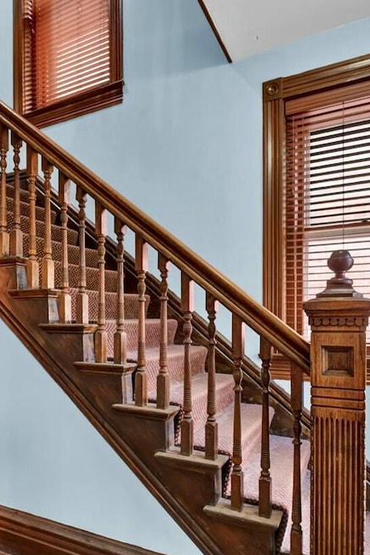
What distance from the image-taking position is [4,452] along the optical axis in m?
2.04

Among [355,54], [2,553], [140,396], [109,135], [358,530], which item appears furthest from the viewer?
[109,135]

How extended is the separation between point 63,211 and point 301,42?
65.2 inches

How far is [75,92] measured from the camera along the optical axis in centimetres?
335

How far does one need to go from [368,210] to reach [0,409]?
89.9 inches

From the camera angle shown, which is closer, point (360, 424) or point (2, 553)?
point (360, 424)

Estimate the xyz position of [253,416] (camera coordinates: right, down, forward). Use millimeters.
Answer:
(376, 763, 2000)

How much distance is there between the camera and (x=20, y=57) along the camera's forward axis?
365 centimetres

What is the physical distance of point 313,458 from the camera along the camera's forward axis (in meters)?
1.18

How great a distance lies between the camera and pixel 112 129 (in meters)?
3.00

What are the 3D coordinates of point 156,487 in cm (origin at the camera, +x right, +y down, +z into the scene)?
(-12, 88, 150)

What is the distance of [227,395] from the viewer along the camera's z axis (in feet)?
6.91

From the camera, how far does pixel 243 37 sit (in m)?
2.30

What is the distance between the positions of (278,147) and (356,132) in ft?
1.36

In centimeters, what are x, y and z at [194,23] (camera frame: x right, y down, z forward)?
(6, -160, 269)

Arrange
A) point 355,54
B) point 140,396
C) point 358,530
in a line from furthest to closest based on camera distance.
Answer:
point 355,54 > point 140,396 > point 358,530

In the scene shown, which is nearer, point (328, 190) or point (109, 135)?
point (328, 190)

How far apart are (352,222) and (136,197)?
145 centimetres

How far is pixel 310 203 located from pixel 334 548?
1709 mm

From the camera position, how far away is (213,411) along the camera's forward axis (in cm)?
140

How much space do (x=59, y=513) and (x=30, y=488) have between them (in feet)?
0.75

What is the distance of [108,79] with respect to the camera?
316 cm

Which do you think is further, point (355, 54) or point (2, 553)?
point (355, 54)
